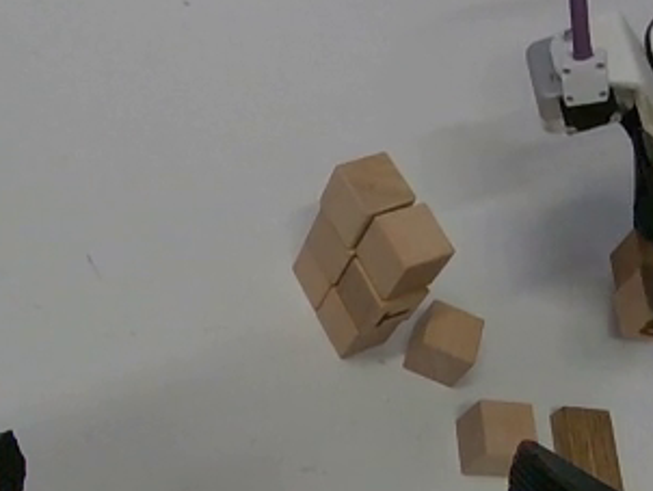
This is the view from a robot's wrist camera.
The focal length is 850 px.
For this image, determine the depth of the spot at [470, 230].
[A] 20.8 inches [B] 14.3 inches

[A] 20.8 inches

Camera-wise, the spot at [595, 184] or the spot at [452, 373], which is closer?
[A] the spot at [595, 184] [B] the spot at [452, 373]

[B] the spot at [452, 373]

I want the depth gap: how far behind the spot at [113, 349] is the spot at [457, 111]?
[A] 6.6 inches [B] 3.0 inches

[A] 6.6 inches

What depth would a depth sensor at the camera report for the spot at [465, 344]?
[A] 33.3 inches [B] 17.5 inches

[B] 17.5 inches

